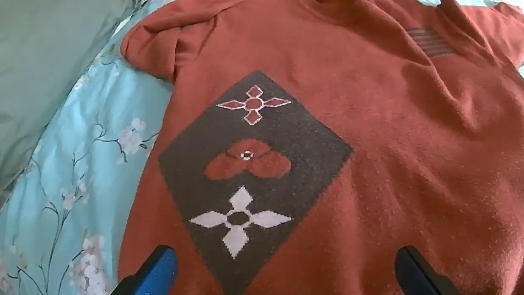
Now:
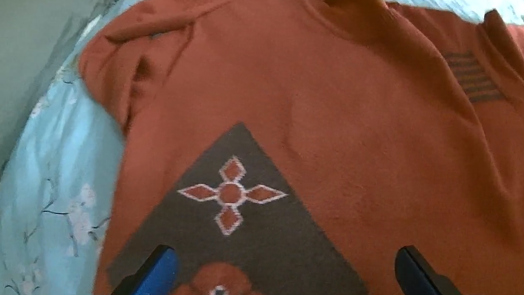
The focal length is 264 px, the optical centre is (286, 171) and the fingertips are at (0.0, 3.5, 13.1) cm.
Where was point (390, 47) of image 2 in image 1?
[363, 26]
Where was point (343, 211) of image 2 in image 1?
[332, 110]
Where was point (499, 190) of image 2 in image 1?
[450, 100]
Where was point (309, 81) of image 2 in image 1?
[304, 46]
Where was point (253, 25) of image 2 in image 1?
[261, 16]
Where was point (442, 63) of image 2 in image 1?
[402, 31]
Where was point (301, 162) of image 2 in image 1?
[302, 86]
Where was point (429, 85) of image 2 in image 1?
[393, 46]
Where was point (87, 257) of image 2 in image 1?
[136, 160]
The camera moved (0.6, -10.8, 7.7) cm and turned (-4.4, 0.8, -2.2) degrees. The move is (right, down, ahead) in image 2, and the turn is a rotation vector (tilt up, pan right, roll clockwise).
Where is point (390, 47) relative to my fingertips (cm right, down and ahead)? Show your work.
In image 1: (363, 26)
Lens distortion: too large to triangulate
Estimated depth ≈ 25.7 cm
Right of the camera ≈ 11.7 cm
Down from the camera ≈ -14.1 cm
From the fingertips = (right, down, depth) − fingertips = (11.7, -14.1, 25.7) − (0.0, 3.5, 13.1) = (11.7, -17.6, 12.6) cm
Between the fingers? no
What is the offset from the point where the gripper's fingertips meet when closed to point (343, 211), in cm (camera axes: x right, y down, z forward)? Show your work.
In image 1: (332, 110)
Lens distortion: small
With the camera's turn undone = (332, 110) rotated by (4.4, -0.8, 2.2) degrees = (332, 90)
Parallax in y = 90 − 211 = -121 px
Pixels from centre = 90 − 171 = -81 px
Depth = (focal length × move down − pixels from centre × move ahead) / parallax = (264 × (-10.8) − (-81) × 7.7) / (-121) = (-2851.2 − (-623.7)) / (-121) = -2227.5 / (-121) = 18.4 cm
Right of the camera = (x − centre x) × depth / focal length = (343 − 286) × 18.4 / 264 = 4.0 cm
Down from the camera = (y − centre y) × depth / focal length = (211 − 171) × 18.4 / 264 = 2.8 cm
From the fingertips = (right, down, depth) − fingertips = (4.0, 2.8, 18.4) − (0.0, 3.5, 13.1) = (4.0, -0.7, 5.3) cm
Between the fingers? no
